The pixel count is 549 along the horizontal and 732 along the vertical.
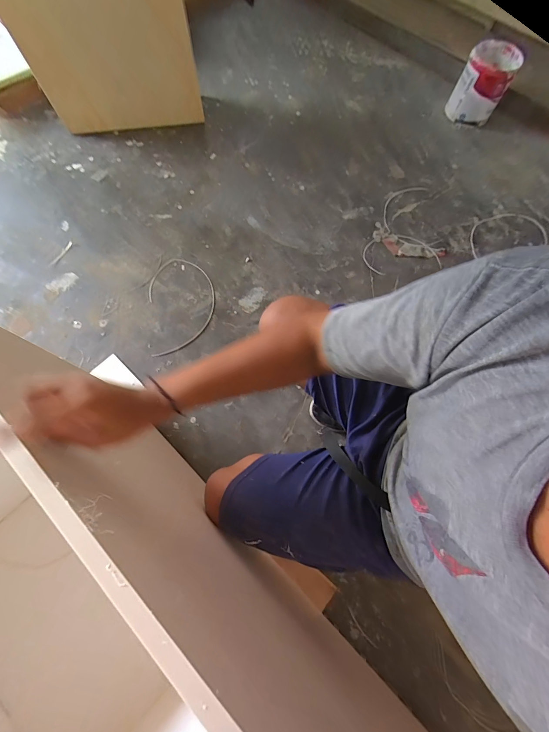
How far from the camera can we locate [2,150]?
1152mm

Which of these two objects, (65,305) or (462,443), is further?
(65,305)

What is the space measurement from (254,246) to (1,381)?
81.4 centimetres

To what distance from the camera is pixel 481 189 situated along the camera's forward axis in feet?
3.887

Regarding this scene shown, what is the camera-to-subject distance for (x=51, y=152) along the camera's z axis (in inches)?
45.25

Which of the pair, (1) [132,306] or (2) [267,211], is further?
(2) [267,211]

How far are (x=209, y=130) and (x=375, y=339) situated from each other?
51.59 inches

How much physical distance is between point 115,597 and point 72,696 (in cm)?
79.8

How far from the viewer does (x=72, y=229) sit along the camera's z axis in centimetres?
103.9

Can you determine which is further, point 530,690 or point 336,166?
point 336,166

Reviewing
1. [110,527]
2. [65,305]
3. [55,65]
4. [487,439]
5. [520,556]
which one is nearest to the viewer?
[520,556]

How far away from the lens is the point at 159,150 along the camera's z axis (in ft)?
3.822

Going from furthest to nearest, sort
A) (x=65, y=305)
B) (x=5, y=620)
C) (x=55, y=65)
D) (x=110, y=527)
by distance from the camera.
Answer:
1. (x=55, y=65)
2. (x=65, y=305)
3. (x=5, y=620)
4. (x=110, y=527)

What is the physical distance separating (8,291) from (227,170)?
85.4cm

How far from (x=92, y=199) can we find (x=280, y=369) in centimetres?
113.1

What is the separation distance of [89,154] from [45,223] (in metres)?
0.340

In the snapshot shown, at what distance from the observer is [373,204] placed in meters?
1.109

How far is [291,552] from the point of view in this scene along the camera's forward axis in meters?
0.488

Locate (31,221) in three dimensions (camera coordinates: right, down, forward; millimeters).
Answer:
(-846, -504, 1049)

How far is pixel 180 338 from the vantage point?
91.7cm

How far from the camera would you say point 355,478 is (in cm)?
49.1

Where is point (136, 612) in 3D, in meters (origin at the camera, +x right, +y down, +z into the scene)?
(-0.109, 0.195, 0.238)

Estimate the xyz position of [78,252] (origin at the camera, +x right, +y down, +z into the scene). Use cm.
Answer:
(-65.8, -38.3, 101.2)
